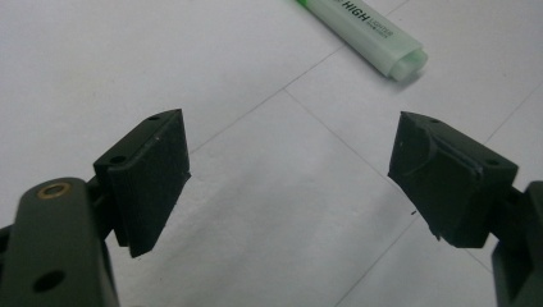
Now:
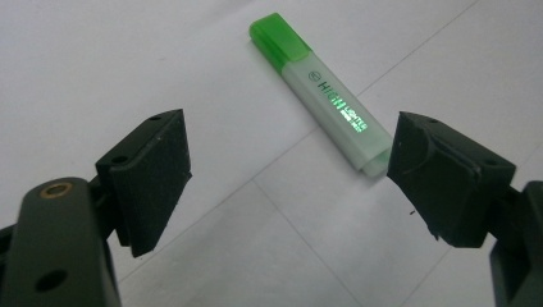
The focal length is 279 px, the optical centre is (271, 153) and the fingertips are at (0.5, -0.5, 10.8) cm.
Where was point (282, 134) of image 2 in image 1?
[308, 53]
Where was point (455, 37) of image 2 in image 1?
out of view
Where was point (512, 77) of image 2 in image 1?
out of view
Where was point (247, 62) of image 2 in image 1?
out of view
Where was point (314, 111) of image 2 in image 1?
[338, 29]
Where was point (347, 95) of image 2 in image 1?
[371, 11]
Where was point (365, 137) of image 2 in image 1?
[391, 41]
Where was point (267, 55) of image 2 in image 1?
out of view
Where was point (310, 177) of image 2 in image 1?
[339, 85]
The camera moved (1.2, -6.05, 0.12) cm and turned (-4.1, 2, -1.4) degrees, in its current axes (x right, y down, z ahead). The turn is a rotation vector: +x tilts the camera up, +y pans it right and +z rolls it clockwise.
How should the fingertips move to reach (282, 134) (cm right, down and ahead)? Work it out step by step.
Same point in image 1: (308, 53)
Lens distortion: small
With the camera's turn undone = (308, 53) rotated by (4.1, -2, 1.4) degrees = (302, 31)
Parallax in y = 31 − 134 = -103 px
Pixels from centre = 31 − 153 = -122 px
Depth = (focal length × move down − pixels from centre × move ahead) ÷ parallax = (279 × (-6.05) − (-122) × 0.12) ÷ (-103) = (-1687.95 − (-14.64)) ÷ (-103) = -1673.31 ÷ (-103) = 16.2 cm
Right of the camera = (x − centre x) × depth ÷ focal length = (282 − 271) × 16.2 ÷ 279 = 0.6 cm
Down from the camera = (y − centre y) × depth ÷ focal length = (134 − 153) × 16.2 ÷ 279 = -1.1 cm
From the fingertips = (right, down, depth) − fingertips = (0.6, -1.1, 16.2) − (0.5, -0.5, 10.8) = (0.1, -0.6, 5.4) cm
Between the fingers? no
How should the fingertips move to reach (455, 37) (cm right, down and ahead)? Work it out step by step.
Same point in image 1: out of view, so can't triangulate
Depth by eye ≈ 19.1 cm
Right of the camera ≈ 12.7 cm
Down from the camera ≈ -8.1 cm
From the fingertips = (right, down, depth) − fingertips = (12.7, -8.1, 19.1) − (0.5, -0.5, 10.8) = (12.2, -7.6, 8.3) cm
Between the fingers? no
